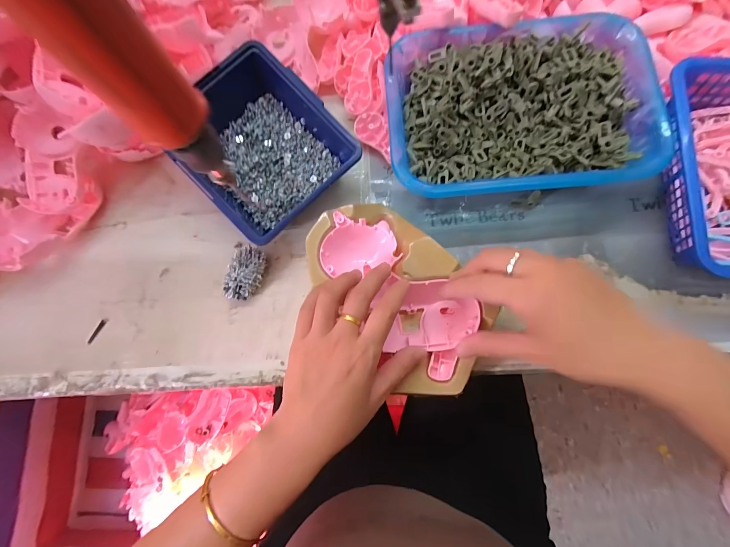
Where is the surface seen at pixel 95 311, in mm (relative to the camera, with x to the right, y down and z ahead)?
(-296, 41, 358)

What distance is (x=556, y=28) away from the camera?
1.130ft

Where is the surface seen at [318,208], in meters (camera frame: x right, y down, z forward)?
(-0.053, -0.074, 0.368)

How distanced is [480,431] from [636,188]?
0.38 meters

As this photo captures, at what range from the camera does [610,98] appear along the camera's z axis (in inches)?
12.32

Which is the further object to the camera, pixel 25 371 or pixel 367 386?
pixel 25 371

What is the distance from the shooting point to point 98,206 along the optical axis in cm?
38.3

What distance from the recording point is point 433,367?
299 millimetres

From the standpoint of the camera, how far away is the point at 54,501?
890mm

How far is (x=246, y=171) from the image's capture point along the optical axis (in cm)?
36.2

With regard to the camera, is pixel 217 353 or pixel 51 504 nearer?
pixel 217 353

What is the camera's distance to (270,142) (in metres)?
0.37

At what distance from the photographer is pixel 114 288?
0.36 metres

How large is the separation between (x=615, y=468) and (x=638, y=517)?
13.3 centimetres

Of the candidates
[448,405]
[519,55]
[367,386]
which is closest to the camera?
[367,386]

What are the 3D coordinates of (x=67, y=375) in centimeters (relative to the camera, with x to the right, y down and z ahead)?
(-31.9, 11.0, 35.1)

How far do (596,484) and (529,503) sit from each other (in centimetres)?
67.1

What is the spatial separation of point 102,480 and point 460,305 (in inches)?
50.98

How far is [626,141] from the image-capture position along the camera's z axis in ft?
1.04

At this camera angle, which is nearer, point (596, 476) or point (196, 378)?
point (196, 378)

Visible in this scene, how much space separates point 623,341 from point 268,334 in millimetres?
300

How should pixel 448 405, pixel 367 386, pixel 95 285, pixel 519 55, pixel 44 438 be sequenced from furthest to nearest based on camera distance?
pixel 44 438 > pixel 448 405 > pixel 95 285 > pixel 519 55 > pixel 367 386
